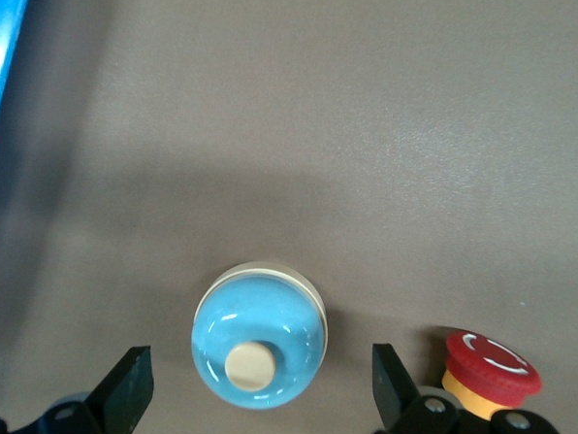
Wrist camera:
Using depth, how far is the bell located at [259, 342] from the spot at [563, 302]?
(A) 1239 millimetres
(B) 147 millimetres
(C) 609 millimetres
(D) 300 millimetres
B
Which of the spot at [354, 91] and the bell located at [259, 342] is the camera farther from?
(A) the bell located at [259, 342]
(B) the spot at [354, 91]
B
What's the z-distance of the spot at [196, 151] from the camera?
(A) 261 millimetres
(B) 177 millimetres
B
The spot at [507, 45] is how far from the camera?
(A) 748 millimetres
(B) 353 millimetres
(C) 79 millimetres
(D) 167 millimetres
D
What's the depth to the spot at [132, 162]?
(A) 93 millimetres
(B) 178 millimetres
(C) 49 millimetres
B
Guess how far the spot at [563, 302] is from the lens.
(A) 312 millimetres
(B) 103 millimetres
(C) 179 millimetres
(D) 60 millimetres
C
